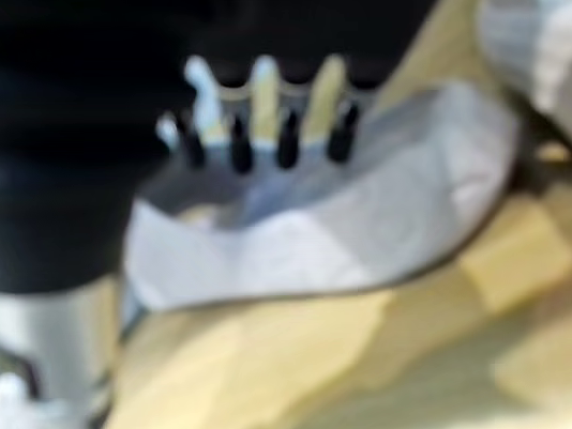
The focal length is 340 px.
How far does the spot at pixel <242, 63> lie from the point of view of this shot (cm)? 7.4
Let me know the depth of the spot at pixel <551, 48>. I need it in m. 0.099
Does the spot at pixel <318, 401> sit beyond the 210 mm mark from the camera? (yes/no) No
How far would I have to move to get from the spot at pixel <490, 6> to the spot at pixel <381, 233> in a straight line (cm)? 9.1
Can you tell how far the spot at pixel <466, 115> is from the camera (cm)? 12.4
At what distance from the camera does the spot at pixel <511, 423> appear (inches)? 3.9
